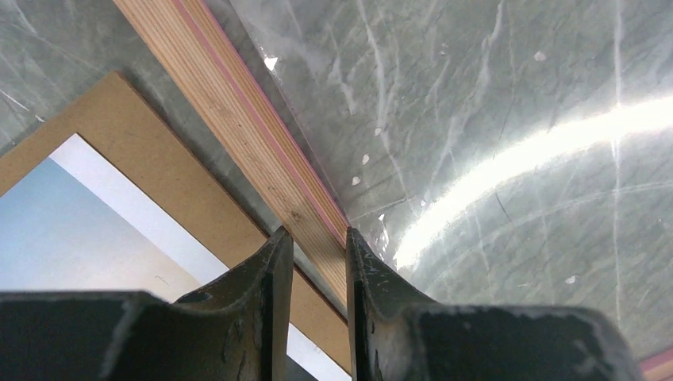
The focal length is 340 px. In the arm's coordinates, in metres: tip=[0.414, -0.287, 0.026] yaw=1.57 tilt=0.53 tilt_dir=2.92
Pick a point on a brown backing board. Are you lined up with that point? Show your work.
Brown backing board: pixel (110, 117)
Where the gripper would land: (321, 232)
Error right in the image: about -0.079 m
Error up in the image: about 0.050 m
Image right, in the arm's axes = (cos(yaw), sin(yaw)) = (cos(1.57), sin(1.57)) = (0.001, 1.000)
Image up, in the arm's axes = (-sin(yaw), cos(yaw)) = (-1.000, 0.001)
Move = error right * image right + error up * image up = -0.079 * (0.001, 1.000) + 0.050 * (-1.000, 0.001) = (-0.050, -0.079) m
New position = tip + move = (0.414, -0.287) + (-0.050, -0.079) = (0.364, -0.366) m
Length of the move = sqrt((-0.050)^2 + (-0.079)^2) = 0.093 m
Lined up (within 0.02 m)? 0.093 >= 0.02, so no
